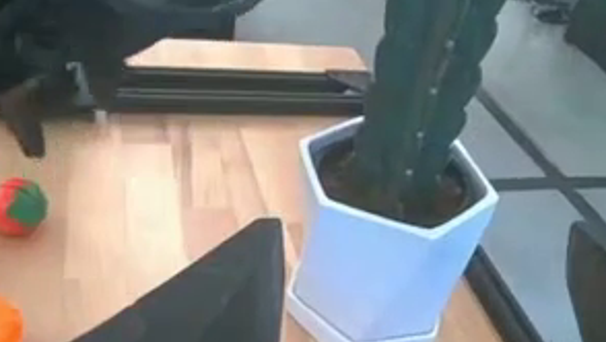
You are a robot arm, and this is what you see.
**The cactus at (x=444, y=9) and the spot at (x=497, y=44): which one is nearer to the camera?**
cactus at (x=444, y=9)

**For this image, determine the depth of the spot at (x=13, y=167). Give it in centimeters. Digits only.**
62.0

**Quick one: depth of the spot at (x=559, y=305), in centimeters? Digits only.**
185.0

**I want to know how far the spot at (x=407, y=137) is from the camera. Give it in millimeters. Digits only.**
415

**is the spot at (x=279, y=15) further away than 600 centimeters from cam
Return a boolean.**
False

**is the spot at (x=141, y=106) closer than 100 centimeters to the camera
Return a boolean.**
True

